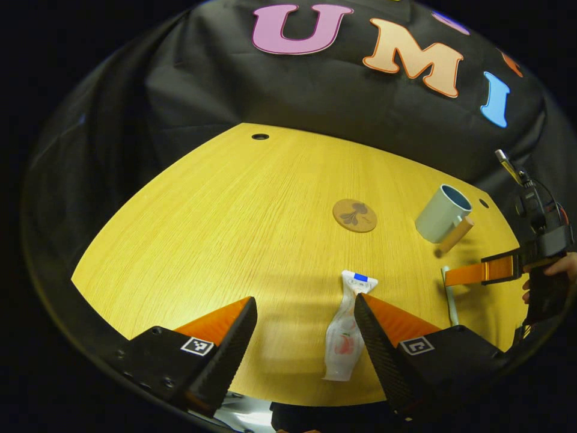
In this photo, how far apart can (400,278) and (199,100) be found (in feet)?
2.599

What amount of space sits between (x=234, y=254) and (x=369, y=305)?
187 millimetres

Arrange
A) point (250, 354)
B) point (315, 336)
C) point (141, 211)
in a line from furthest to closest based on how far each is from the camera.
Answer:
1. point (141, 211)
2. point (315, 336)
3. point (250, 354)

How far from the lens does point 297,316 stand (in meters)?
0.192

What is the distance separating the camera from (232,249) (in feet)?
0.837

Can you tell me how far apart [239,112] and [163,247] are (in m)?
0.587

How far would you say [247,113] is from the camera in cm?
58.8

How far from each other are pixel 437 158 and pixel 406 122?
0.649 feet

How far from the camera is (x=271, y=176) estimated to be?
0.390m

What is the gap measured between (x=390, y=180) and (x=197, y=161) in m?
0.489

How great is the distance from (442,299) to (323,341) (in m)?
0.201

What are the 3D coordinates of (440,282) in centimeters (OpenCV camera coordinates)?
(24.4, 12.1, 22.2)

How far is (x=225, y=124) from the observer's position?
60.9cm

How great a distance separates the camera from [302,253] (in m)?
0.259

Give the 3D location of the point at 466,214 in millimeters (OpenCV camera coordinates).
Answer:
(290, -6, 214)

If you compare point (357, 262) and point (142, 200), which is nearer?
point (357, 262)

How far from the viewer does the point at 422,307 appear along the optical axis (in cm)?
19.4

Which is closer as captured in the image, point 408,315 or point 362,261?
point 408,315

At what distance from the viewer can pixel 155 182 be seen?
35.2 cm

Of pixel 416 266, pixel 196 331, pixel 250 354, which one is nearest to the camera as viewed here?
pixel 196 331

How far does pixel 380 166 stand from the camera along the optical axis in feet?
1.593

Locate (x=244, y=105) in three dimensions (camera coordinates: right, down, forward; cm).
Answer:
(-16.5, -44.0, 56.0)

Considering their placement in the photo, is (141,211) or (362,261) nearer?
(362,261)
